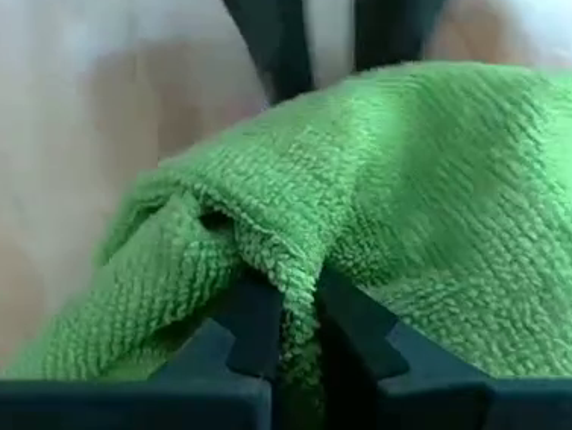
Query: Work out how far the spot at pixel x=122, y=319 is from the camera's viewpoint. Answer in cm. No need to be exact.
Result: Around 9cm
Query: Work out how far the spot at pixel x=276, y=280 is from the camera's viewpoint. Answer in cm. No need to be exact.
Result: Around 9cm
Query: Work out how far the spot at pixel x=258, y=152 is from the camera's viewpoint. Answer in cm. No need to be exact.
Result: Around 10cm
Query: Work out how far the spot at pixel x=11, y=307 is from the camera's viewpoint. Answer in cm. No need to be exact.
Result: Around 14cm
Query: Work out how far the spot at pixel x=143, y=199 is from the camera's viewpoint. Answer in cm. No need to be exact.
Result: Around 10cm
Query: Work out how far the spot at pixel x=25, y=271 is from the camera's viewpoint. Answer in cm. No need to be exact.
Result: Around 14cm
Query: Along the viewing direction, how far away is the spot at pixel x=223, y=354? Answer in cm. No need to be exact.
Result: Around 6cm
